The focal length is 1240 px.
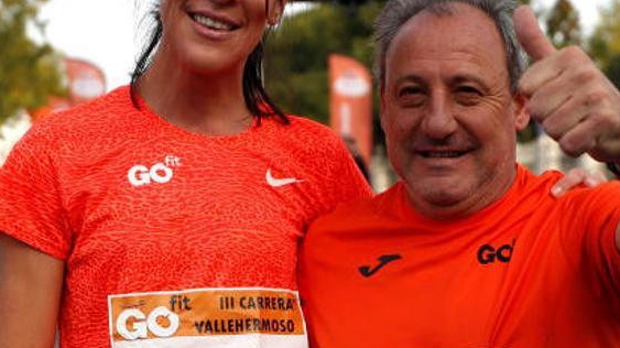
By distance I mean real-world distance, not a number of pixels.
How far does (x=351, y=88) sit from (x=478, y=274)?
2408 cm

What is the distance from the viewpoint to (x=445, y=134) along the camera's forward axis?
7.81ft

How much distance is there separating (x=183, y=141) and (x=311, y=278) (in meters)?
0.39

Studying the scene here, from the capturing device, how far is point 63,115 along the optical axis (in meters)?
2.49

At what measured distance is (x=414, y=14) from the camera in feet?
8.47

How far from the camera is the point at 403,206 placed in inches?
102

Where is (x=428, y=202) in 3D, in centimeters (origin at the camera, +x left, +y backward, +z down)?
(-24, -245, 6)

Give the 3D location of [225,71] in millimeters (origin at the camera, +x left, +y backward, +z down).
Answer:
(173, -2542, -211)

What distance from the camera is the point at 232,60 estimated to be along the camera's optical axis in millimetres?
2497

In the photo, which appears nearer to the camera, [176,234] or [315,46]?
[176,234]

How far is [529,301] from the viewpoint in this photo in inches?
89.7

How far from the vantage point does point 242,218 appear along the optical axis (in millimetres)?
2436

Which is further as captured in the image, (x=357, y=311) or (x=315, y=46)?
(x=315, y=46)

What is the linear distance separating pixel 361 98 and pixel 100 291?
24.5 metres

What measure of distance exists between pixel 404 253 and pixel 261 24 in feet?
1.80

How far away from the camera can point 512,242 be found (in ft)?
7.80

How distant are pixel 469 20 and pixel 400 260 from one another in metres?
0.50

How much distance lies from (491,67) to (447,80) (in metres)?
0.11

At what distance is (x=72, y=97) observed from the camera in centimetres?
2235

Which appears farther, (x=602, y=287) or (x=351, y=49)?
(x=351, y=49)

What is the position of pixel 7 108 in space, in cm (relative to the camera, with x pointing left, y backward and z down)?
(789, -3256, -171)
